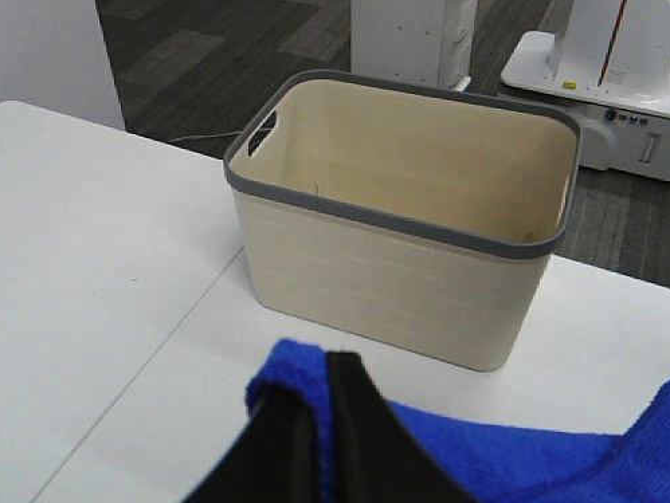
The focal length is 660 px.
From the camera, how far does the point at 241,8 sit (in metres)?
3.195

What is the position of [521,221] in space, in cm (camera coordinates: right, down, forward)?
(23.5, -3.8, 84.3)

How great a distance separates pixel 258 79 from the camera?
2720mm

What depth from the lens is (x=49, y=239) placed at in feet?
2.977

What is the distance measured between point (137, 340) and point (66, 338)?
0.085m

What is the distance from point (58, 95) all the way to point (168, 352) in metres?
0.803

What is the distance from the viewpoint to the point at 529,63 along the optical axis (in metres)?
2.315

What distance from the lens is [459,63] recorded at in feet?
8.185

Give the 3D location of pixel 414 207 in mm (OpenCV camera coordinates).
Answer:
(108, -61, 905)

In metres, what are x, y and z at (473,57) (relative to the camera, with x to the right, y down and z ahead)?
(0.595, -0.840, 2.856)

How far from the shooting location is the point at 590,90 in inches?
86.66

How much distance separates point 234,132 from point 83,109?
104.1cm

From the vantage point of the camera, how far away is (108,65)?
1457mm

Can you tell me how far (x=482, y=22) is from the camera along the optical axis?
3085 mm

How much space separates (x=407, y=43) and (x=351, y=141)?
58.77 inches

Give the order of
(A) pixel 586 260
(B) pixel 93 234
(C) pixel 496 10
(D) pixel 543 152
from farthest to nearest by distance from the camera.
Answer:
(C) pixel 496 10
(A) pixel 586 260
(B) pixel 93 234
(D) pixel 543 152

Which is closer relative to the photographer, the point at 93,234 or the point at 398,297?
the point at 398,297

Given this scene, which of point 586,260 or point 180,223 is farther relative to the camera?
point 586,260

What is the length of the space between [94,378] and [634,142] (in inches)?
78.88

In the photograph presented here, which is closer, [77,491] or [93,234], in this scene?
[77,491]

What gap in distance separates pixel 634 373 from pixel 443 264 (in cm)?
27.4

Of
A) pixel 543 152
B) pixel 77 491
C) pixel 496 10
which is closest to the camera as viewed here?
pixel 77 491

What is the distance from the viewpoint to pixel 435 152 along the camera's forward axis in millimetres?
840
